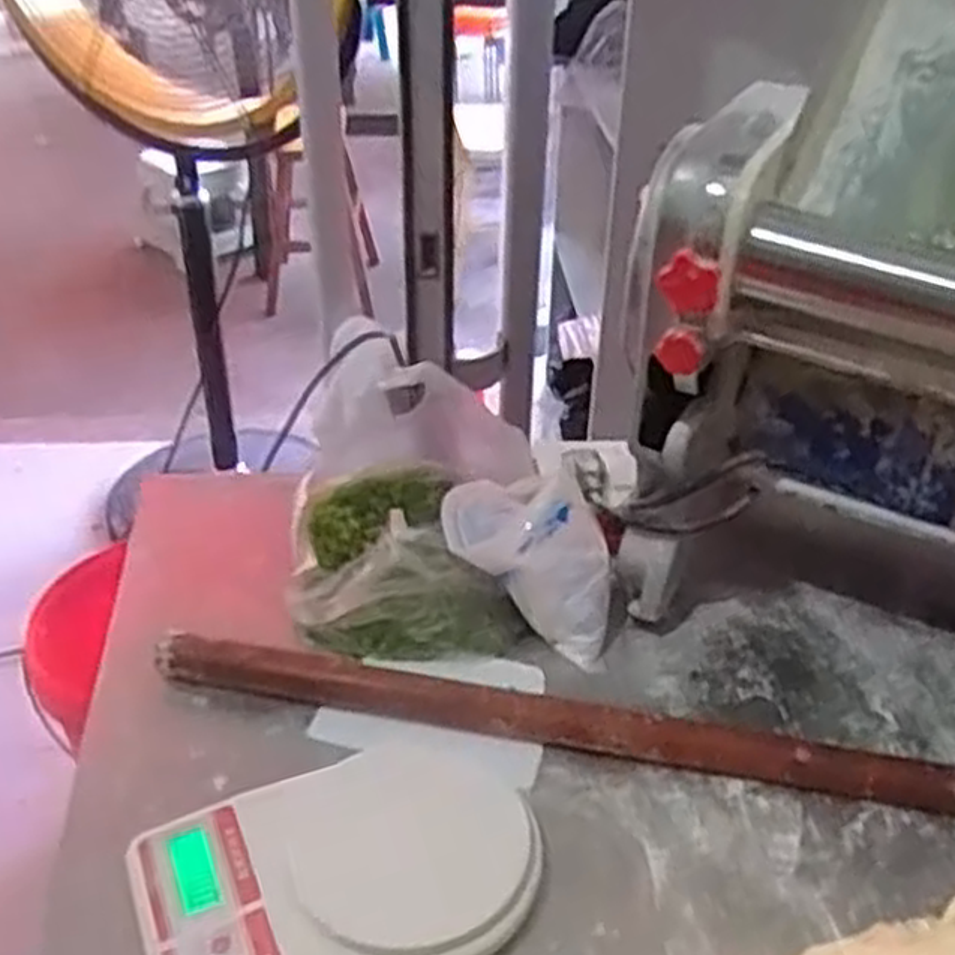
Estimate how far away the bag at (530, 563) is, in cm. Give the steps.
Endpoints: (445, 496), (604, 649)
Physical size ≈ 15.9 cm
Size in pixels = √((604 − 445)² + (649 − 496)²) = 221 px
Focal length ≈ 1070 px
Distance = focal length × physical size / size in pixels = 1070 × 15.9 / 221 = 77.0 cm
